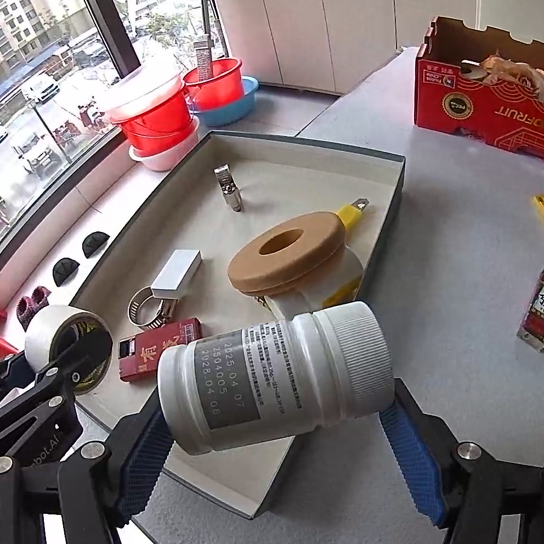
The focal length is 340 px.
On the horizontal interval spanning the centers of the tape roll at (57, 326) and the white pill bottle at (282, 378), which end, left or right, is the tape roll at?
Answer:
Left
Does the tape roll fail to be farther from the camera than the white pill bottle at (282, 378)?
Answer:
No
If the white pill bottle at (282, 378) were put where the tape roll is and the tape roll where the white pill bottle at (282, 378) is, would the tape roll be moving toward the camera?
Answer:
Yes
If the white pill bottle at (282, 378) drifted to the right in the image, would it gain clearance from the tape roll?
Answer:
Yes
